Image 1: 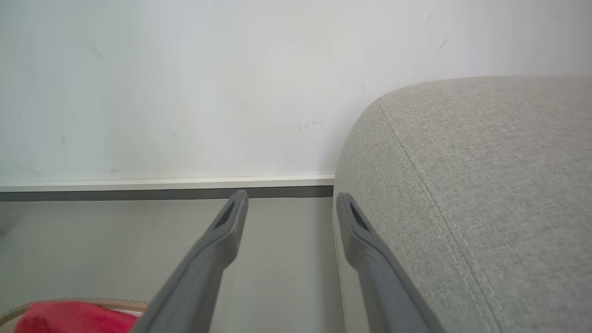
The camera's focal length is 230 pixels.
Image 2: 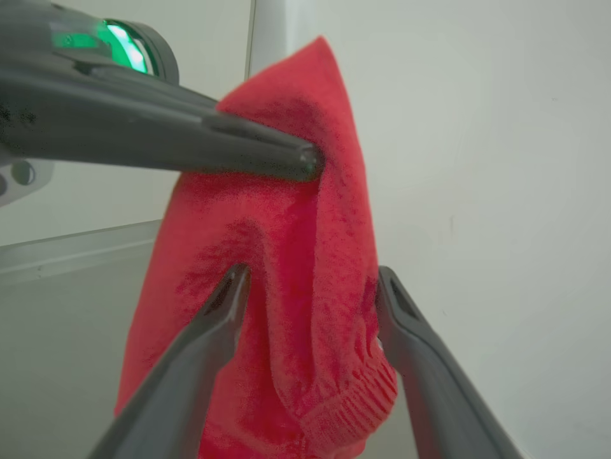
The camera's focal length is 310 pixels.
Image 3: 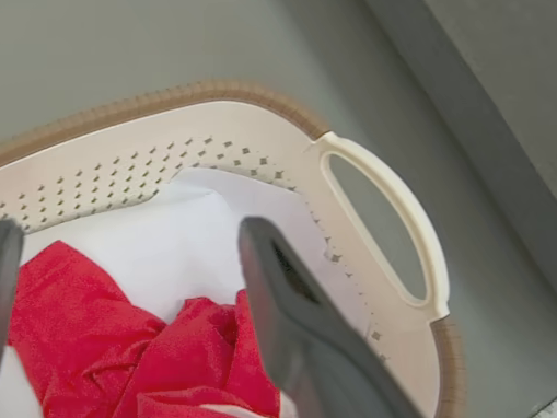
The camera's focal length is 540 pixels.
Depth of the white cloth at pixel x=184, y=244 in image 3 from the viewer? 38 cm
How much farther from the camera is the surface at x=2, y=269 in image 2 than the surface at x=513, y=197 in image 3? 8 cm
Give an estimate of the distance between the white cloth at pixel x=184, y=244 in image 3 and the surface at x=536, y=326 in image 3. 32 cm
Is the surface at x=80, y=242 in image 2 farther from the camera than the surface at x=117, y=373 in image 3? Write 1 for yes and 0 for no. 1
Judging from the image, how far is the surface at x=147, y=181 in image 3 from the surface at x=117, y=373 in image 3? 14 cm
